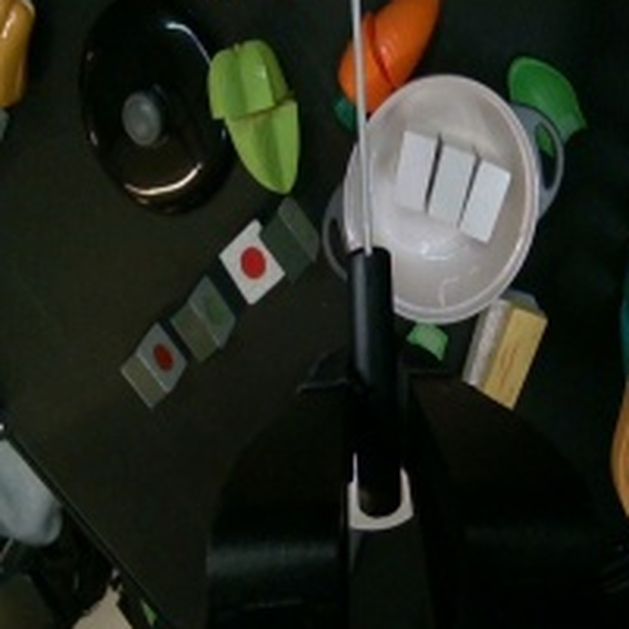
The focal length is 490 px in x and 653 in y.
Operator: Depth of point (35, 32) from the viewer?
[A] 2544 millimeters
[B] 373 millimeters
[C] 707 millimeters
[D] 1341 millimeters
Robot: [B] 373 millimeters
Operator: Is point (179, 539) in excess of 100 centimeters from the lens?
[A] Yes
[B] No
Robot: [B] No
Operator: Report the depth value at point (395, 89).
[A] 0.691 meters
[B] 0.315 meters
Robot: [B] 0.315 meters
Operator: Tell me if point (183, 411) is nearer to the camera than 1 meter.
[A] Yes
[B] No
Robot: [A] Yes
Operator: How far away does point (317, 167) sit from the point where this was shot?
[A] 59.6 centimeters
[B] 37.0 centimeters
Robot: [B] 37.0 centimeters
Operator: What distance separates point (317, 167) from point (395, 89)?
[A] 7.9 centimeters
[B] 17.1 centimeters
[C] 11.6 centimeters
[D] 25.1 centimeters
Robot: [A] 7.9 centimeters
